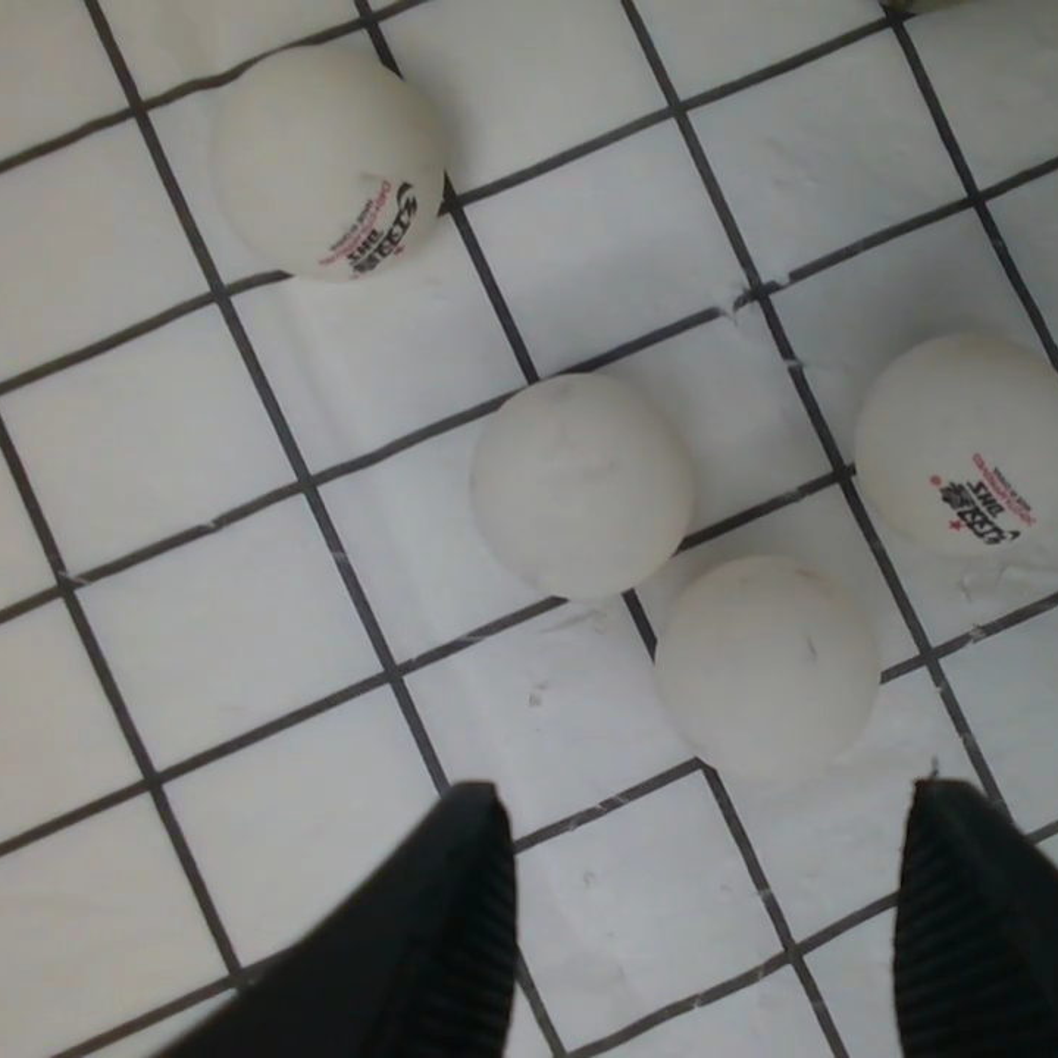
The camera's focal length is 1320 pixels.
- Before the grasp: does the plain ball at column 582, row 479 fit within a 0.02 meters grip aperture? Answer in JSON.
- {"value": false}
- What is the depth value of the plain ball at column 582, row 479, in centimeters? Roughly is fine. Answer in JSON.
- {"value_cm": 22}
